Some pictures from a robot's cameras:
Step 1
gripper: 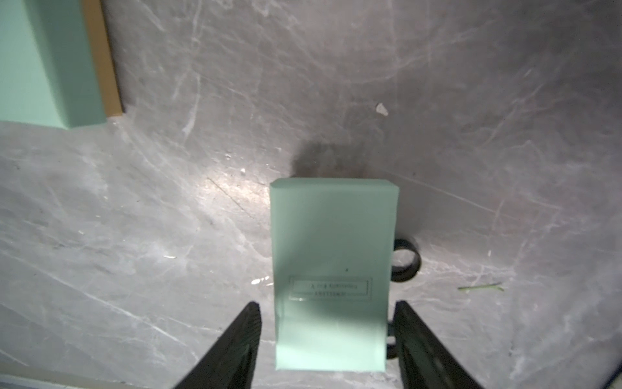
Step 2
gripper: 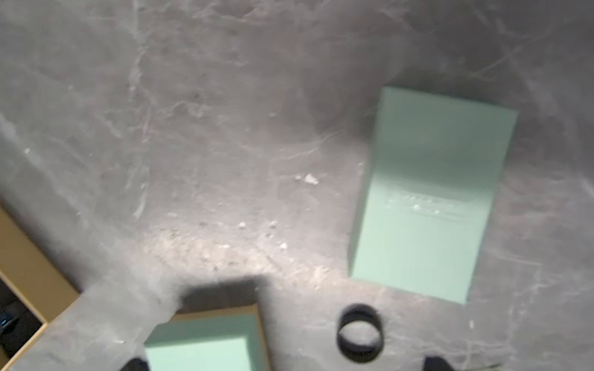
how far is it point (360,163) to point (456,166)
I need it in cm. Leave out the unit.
3.9
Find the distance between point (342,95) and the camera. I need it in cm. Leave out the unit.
16.9
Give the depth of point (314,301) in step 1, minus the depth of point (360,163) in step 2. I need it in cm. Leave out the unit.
-8.5
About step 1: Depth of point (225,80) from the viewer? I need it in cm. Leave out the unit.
9.6
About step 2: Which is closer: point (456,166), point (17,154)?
point (456,166)
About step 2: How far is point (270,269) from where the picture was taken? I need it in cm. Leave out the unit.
19.2
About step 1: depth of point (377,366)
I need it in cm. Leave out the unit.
9.5
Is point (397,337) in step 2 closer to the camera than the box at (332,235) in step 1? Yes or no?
no
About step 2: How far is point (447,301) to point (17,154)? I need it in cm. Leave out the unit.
22.9
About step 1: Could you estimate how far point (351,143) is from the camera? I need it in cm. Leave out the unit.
10.4
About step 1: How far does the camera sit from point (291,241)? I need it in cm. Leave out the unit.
8.7
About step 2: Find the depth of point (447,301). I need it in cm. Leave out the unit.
18.7
